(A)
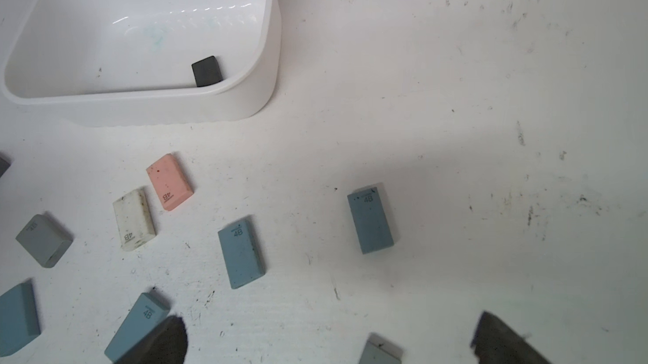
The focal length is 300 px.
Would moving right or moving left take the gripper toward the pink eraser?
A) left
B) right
A
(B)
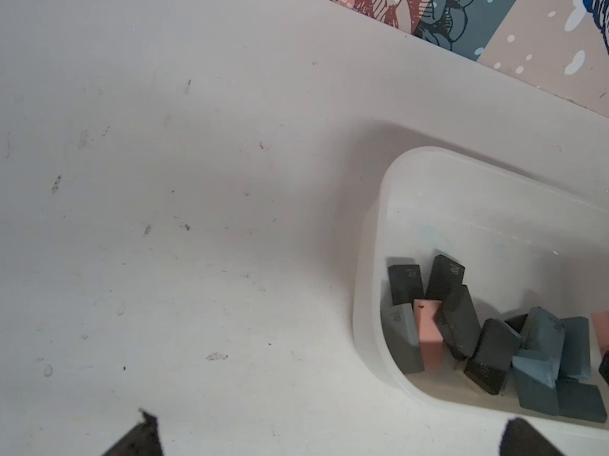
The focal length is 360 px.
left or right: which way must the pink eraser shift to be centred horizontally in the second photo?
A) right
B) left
B
